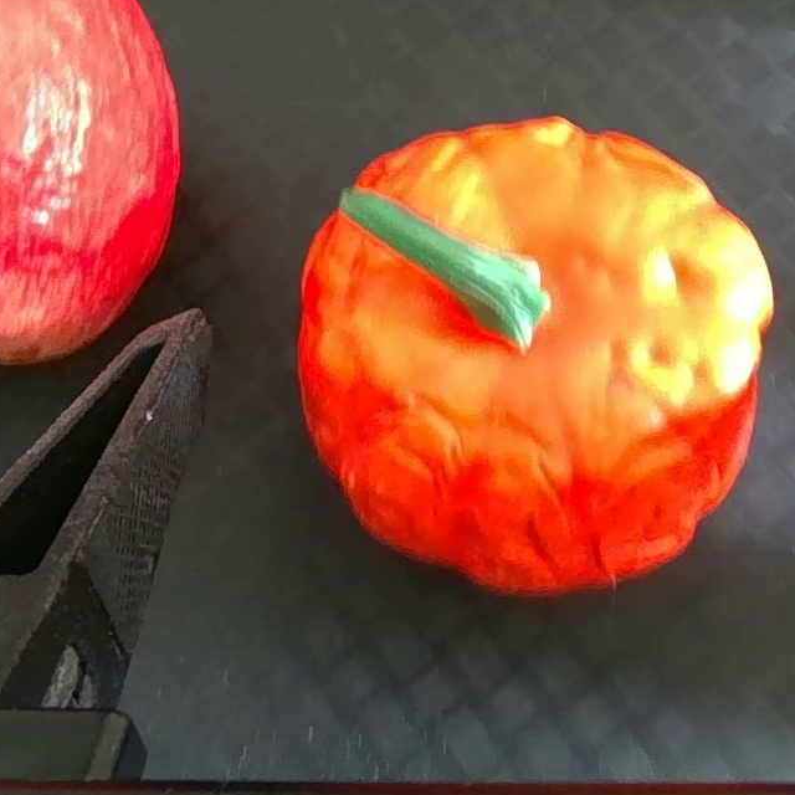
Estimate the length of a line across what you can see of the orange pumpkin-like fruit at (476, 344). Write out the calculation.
Real size ≈ 6.7 cm
Opposite edges: (299, 314), (757, 394)
Apparent size = √((757 - 299)² + (394 - 314)²) = 465 px
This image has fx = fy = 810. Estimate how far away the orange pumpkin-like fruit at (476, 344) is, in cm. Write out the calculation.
Distance from the camera = focal length · real size / apparent size = 810 · 6.7 / 465 = 11.7 cm
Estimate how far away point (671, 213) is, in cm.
11.3
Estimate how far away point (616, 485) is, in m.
0.11
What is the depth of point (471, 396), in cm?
10.8
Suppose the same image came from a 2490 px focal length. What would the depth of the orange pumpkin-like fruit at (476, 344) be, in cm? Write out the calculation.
Distance from the camera = focal length · real size / apparent size = 2490 · 6.7 / 465 = 35.9 cm
